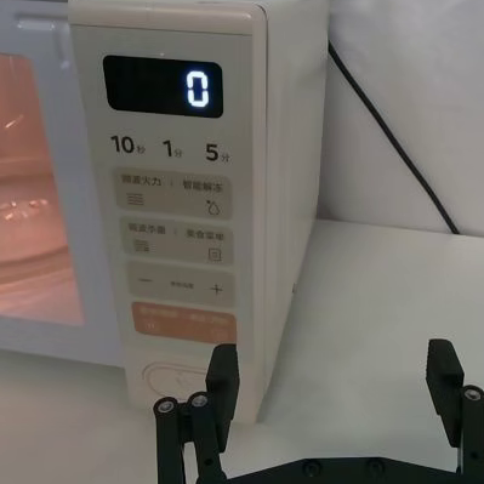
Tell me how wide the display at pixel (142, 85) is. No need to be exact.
2 cm
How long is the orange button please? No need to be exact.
6 cm
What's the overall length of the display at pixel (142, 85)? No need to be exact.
5 cm
